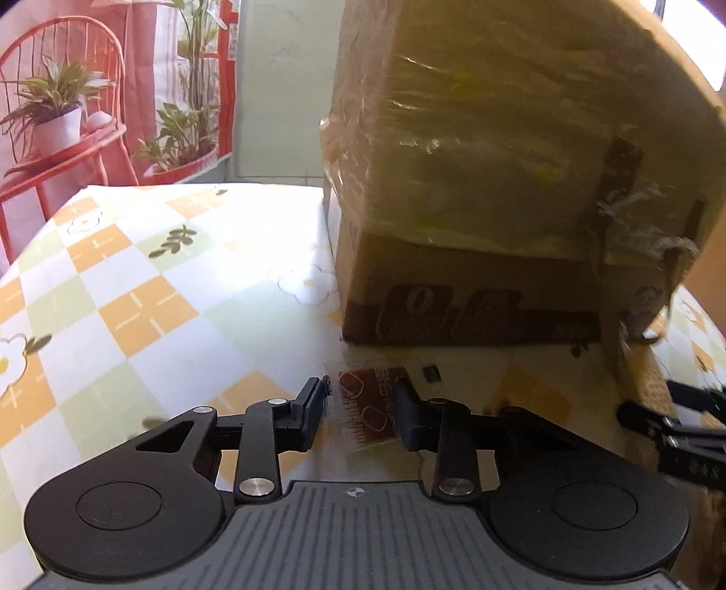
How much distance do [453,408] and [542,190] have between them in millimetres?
104

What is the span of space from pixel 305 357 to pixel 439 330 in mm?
80

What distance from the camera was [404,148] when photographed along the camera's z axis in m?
0.11

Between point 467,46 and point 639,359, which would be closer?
point 467,46

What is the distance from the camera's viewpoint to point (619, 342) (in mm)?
201

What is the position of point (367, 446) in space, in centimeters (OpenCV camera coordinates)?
(0.4, 7.1, 16.0)

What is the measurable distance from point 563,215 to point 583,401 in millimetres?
135

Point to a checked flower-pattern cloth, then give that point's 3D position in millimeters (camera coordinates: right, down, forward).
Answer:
[136,295], at (-155, -6, 199)

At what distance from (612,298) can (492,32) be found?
191 mm

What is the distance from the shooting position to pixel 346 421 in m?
0.17

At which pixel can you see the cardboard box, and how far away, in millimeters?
[499, 181], 127 millimeters

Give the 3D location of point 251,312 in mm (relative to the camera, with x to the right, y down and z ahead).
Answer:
(-69, 5, 209)

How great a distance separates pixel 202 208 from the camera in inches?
11.38

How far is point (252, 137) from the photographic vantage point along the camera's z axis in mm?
1283

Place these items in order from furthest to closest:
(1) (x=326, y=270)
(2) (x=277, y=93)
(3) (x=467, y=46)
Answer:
(2) (x=277, y=93)
(1) (x=326, y=270)
(3) (x=467, y=46)

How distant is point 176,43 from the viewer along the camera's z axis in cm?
61.9

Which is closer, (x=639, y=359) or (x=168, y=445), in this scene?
(x=168, y=445)

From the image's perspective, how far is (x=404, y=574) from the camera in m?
0.04

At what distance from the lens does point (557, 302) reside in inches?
7.46

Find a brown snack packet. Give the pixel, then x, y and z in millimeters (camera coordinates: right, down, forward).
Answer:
[367,409], at (4, 56, 174)
